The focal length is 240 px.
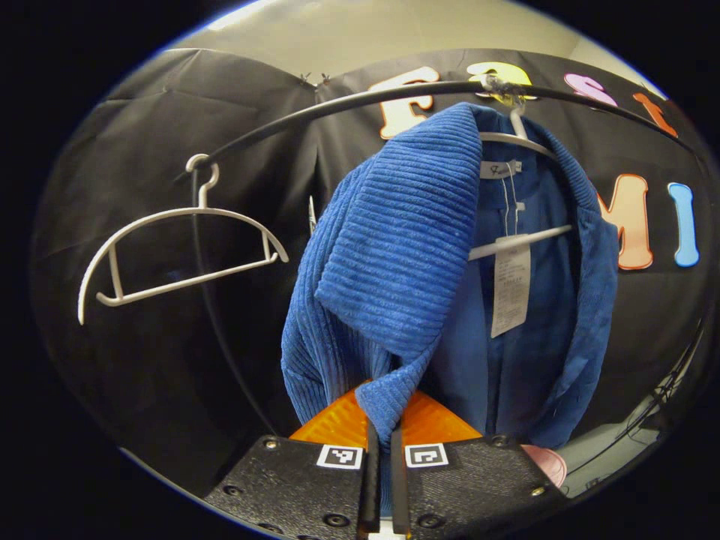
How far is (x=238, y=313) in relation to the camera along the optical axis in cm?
58.7

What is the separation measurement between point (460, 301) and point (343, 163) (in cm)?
77.9

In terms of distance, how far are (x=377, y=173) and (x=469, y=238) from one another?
4.9 cm

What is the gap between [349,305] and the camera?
92 millimetres

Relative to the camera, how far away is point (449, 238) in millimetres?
88

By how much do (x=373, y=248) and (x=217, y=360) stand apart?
569 millimetres

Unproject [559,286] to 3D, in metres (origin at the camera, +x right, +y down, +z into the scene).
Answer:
(0.182, 0.017, 0.164)

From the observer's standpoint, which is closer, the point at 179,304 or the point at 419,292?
the point at 419,292

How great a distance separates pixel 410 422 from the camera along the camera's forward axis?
83 mm

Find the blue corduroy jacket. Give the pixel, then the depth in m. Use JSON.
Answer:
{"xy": [391, 247], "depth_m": 0.090}

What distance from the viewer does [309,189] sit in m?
0.76

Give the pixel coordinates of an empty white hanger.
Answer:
(175, 252)

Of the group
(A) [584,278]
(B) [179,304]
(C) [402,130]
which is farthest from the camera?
(C) [402,130]

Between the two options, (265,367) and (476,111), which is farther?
(265,367)

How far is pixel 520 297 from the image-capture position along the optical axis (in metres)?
0.15

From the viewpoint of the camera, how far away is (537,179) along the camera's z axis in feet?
0.50

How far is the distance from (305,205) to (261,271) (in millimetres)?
282

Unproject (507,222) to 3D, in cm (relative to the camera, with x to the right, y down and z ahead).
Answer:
(10.3, -3.9, 14.3)

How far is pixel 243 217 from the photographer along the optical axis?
0.32 meters

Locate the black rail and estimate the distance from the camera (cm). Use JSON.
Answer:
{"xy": [325, 112], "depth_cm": 18.6}
